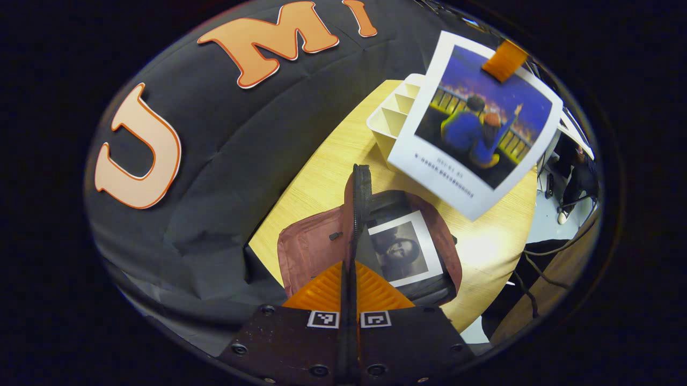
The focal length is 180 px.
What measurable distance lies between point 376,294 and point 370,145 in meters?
0.557

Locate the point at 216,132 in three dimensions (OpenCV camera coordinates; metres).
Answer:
(-0.290, -0.165, 0.289)

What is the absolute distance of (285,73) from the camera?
1.034ft

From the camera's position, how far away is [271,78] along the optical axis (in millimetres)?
304

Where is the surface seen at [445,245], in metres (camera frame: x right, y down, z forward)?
(0.223, 0.123, 0.311)

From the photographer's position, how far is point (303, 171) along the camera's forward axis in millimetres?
630

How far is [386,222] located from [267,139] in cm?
39.6

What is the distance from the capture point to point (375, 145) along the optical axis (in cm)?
56.2

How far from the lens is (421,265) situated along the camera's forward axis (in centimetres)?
31.5

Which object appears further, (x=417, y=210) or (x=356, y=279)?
(x=417, y=210)

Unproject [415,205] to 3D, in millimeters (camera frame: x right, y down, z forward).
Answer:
(169, 27, 373)

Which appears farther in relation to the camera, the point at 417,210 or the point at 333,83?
the point at 333,83

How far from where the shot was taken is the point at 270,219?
1.920ft

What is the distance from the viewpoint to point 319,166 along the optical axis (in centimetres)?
61.1

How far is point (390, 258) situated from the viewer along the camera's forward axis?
1.105ft

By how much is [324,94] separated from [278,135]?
221 mm

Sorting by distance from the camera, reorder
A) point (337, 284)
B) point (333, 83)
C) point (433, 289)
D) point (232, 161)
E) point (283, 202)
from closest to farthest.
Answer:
1. point (337, 284)
2. point (433, 289)
3. point (232, 161)
4. point (333, 83)
5. point (283, 202)

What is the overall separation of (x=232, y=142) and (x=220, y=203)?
196 millimetres

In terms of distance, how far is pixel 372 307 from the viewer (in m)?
0.075

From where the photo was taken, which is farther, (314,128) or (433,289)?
(314,128)

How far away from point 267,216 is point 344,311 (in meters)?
0.604

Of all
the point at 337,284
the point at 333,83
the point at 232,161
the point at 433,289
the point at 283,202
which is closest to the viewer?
the point at 337,284

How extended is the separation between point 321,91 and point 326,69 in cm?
9.1
